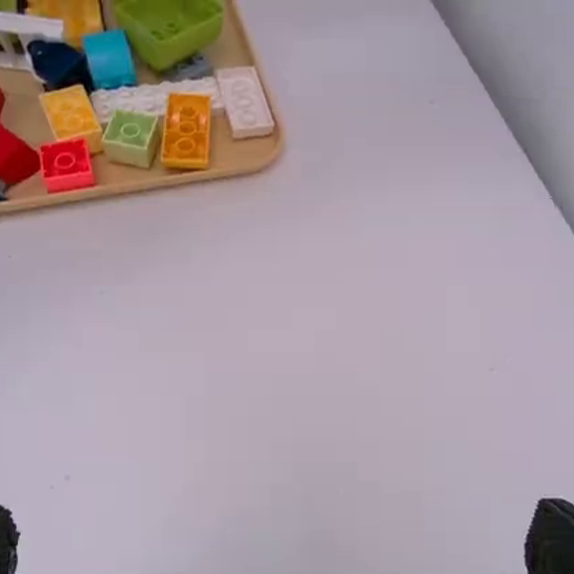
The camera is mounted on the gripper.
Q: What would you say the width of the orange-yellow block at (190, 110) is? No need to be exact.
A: 3 cm
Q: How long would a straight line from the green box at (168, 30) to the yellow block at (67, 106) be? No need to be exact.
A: 11 cm
